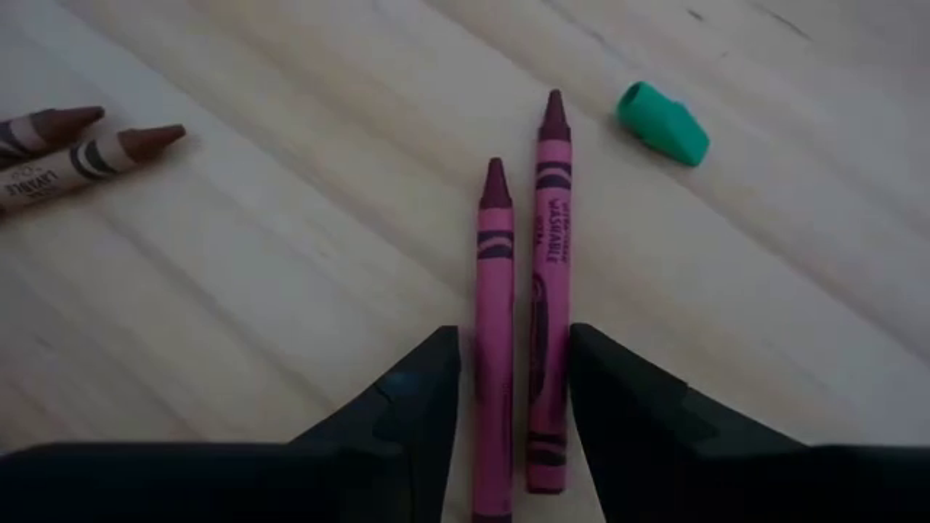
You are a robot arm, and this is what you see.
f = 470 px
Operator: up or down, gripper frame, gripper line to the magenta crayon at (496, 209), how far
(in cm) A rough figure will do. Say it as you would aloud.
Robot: three centimetres up
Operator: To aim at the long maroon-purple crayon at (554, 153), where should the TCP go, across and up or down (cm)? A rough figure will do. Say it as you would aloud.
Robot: one centimetre right / four centimetres up
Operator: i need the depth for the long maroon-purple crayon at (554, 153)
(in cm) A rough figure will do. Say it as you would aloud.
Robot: ten centimetres
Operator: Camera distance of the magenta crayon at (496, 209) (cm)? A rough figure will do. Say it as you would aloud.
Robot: ten centimetres
